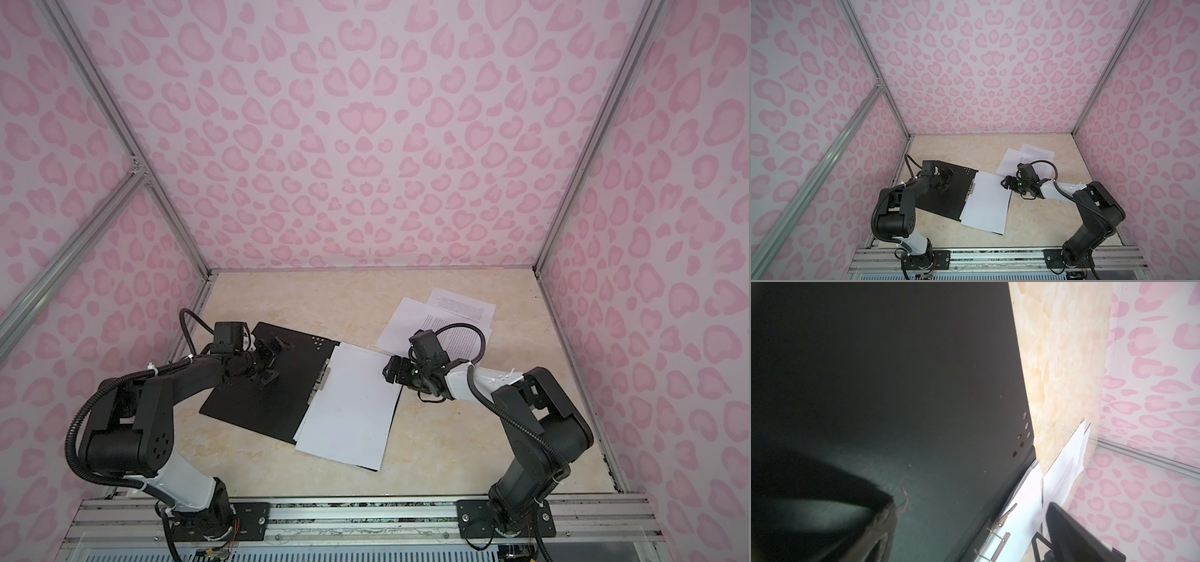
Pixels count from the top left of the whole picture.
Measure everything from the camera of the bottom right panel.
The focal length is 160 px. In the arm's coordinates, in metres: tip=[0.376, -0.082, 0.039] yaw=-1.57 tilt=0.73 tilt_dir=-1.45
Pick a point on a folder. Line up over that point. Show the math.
Folder: at (896, 379)
Where the gripper would land: (942, 485)
Offset right in the picture ≈ -0.019 m
Offset up in the picture ≈ 0.072 m
Picture right, in the arm's axes = (cos(yaw), sin(yaw)) = (cos(-1.57), sin(-1.57)) = (0.001, -1.000)
Picture up, in the arm's axes = (-sin(yaw), cos(yaw)) = (1.000, 0.001)
Move = offset right * picture right + offset up * picture up = -0.019 * (0.001, -1.000) + 0.072 * (1.000, 0.001) = (0.072, 0.019) m
New position = tip + move = (0.376, -0.082) + (0.072, 0.019) = (0.448, -0.063) m
Distance to move = sqrt(0.072^2 + 0.019^2) = 0.074 m
Lined up to begin with (within 0.02 m)? 0.074 >= 0.02, so no
